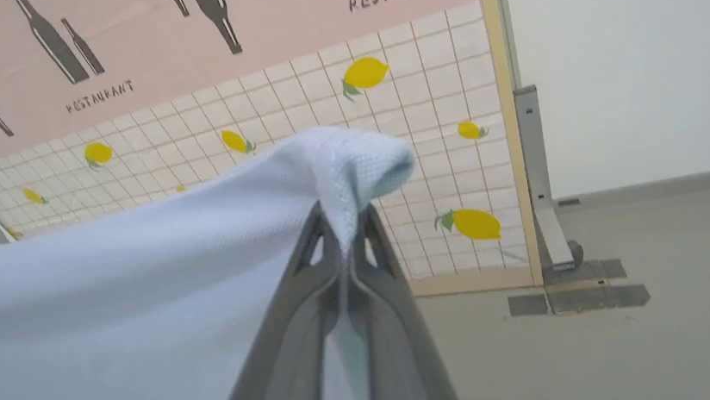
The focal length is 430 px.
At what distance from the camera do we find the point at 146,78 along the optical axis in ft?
2.365

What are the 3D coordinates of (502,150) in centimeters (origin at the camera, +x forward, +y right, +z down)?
(71.7, 24.5, -8.3)

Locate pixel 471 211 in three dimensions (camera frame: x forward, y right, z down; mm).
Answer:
(810, 217, 21)

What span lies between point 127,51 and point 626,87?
2.980ft

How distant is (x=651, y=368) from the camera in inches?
28.32

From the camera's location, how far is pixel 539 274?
0.885 m

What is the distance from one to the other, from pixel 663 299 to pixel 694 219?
21.2cm

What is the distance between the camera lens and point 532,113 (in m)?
0.832

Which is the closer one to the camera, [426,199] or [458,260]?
[426,199]

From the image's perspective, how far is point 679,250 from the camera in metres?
0.852

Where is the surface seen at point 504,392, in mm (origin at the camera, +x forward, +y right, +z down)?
(775, 259, 334)

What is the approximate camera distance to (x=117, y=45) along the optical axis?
0.684m

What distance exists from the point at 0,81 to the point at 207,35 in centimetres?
46.8

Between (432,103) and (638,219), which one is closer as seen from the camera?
(432,103)

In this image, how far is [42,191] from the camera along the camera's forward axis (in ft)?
3.130

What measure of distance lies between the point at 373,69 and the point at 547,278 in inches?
22.24

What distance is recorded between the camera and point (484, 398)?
77.0cm

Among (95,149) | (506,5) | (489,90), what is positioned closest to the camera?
(489,90)

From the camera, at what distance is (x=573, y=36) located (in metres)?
0.758

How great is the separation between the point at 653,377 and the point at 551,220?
33.0cm

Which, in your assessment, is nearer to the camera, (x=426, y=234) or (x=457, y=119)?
(x=457, y=119)

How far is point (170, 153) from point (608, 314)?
884 millimetres

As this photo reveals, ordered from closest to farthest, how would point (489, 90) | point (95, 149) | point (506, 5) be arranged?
point (489, 90)
point (506, 5)
point (95, 149)
